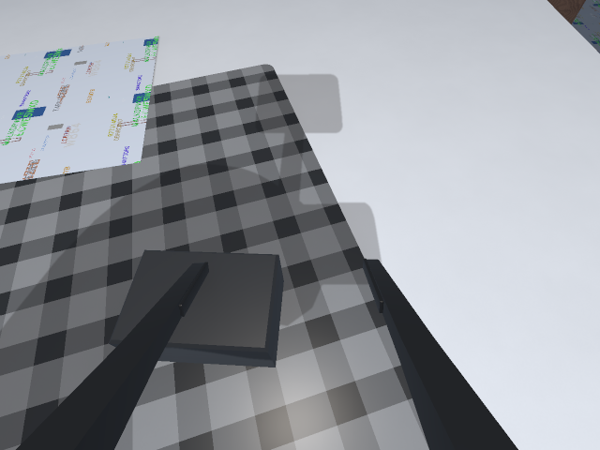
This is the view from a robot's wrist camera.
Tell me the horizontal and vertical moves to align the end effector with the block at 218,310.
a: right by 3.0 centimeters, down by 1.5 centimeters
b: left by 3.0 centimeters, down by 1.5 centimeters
b
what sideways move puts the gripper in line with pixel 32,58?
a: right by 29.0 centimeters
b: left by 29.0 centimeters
b
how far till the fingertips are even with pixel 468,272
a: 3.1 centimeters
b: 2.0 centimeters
a
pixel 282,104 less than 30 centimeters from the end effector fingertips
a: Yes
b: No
a
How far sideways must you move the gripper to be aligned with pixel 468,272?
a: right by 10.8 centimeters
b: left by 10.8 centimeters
a
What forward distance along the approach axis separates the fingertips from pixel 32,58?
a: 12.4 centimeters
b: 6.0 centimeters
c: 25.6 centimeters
c
